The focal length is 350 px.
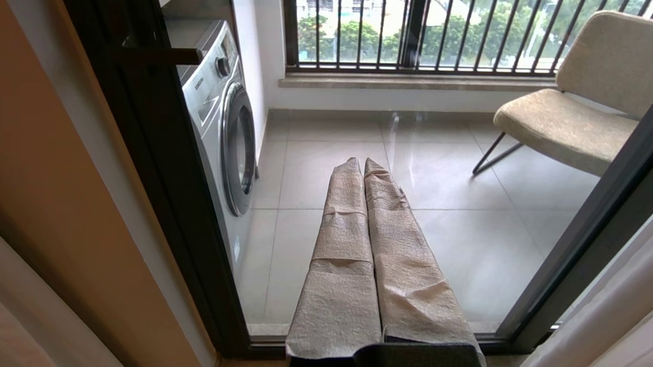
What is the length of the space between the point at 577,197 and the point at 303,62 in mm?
1708

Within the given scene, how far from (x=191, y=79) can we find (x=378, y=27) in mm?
1450

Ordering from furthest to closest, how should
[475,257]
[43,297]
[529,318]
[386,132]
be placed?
[386,132] → [475,257] → [529,318] → [43,297]

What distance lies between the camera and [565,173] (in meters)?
1.927

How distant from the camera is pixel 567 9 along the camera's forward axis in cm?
197.2

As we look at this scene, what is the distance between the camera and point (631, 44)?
5.264 ft

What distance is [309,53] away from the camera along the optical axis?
7.045ft

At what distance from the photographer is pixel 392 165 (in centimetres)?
195.3

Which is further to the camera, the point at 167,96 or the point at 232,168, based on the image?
the point at 232,168

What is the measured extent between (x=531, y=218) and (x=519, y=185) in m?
0.229

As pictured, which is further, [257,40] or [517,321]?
[257,40]

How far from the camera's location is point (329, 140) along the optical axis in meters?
2.102

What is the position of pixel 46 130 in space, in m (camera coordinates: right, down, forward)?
(-0.400, -0.076, 0.508)

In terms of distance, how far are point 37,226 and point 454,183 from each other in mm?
1746

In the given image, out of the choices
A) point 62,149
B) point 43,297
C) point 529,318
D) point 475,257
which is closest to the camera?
point 62,149

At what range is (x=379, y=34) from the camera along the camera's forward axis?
6.843ft

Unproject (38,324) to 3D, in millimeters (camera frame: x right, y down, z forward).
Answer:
(-546, 267, 662)

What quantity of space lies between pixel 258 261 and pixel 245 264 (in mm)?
57

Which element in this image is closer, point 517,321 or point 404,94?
point 517,321

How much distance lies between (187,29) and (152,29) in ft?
2.377

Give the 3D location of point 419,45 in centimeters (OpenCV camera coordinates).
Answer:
(56.0, -82.6, 212.2)

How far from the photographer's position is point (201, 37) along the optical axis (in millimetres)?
1117

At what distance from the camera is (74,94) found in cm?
51.0
